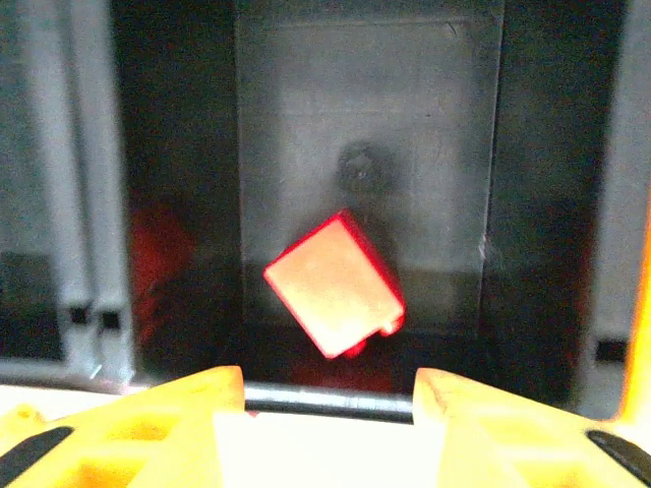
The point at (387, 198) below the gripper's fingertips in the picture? No.
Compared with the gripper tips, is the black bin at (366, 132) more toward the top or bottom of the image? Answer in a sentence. The black bin at (366, 132) is closer to the top edge than the gripper tips.
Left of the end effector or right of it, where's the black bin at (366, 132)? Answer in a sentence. From the hand's current position, the black bin is to the right.
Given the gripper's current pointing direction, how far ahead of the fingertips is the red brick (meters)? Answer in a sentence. Ignoring sideways offset, the red brick is ahead of the fingertips along the gripper's pointing direction by 0.044m.
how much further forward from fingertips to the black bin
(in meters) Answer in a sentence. Measured along the approach axis, the fingertips are short of the black bin by 0.086m.
